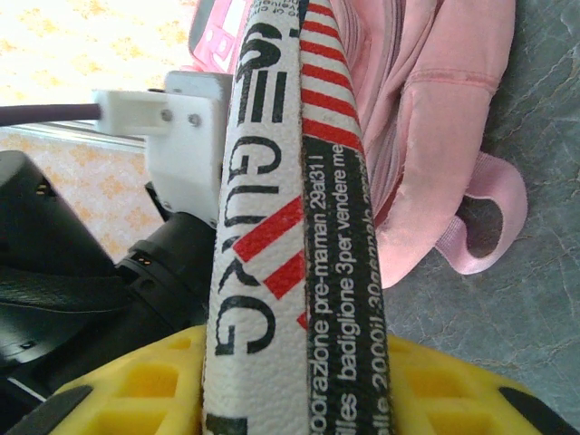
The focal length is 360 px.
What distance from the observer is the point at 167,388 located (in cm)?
6.9

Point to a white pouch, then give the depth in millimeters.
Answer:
(290, 181), 72 millimeters

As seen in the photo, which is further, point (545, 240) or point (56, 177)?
point (56, 177)

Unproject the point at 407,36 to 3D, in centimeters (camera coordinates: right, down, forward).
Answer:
(5.6, -8.8, 17.4)

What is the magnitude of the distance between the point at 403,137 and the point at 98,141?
2.735 feet

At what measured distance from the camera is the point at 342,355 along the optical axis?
6.3 centimetres

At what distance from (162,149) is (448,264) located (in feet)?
0.574

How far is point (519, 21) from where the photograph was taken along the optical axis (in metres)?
0.187

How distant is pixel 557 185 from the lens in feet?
0.542

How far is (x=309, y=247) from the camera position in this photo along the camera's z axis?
0.070 meters

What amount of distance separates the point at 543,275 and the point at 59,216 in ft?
0.693

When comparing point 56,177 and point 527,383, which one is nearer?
point 527,383

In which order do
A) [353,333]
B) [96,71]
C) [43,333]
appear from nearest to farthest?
[353,333] → [43,333] → [96,71]

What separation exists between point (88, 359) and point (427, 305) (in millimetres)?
187

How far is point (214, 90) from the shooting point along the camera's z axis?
0.158 metres

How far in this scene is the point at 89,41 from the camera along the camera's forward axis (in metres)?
0.579

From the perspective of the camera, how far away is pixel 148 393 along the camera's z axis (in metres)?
0.069

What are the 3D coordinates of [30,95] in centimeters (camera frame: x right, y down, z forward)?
(-52.5, -23.7, 70.0)
